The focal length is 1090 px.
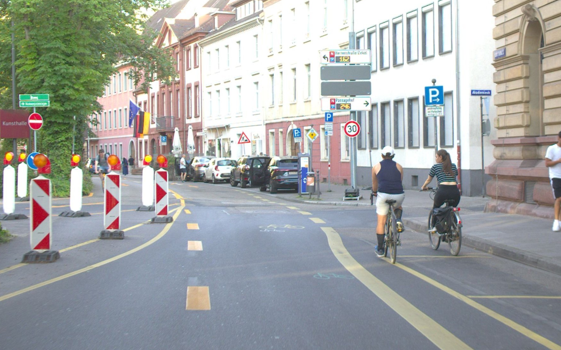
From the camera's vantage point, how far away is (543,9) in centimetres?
2337

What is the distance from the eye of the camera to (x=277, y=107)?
6854cm

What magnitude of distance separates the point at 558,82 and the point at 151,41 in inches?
1297

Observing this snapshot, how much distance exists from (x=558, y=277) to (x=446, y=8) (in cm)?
2815

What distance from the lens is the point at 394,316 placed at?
10.5 meters

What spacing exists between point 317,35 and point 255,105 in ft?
48.8

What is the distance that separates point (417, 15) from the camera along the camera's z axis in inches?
1754

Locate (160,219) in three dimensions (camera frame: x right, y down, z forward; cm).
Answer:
(-272, 100, 2474)

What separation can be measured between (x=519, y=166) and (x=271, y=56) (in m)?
45.8

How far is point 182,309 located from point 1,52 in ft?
153

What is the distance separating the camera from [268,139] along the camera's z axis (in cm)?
7095

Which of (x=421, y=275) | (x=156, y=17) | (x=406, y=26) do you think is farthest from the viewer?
(x=156, y=17)

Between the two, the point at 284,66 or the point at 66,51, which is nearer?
the point at 66,51

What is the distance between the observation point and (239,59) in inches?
3017

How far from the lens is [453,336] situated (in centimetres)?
928

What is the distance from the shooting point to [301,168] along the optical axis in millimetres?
46796

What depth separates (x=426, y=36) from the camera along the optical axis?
43.4 metres

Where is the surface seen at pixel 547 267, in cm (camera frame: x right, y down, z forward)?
(383, 131, 1565)

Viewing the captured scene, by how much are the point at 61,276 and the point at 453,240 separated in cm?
709

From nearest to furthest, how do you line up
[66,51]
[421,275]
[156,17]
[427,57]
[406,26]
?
[421,275] → [66,51] → [427,57] → [406,26] → [156,17]

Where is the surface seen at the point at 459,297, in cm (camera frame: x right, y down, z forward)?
(195, 133, 1190)

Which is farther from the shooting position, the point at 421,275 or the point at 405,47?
the point at 405,47
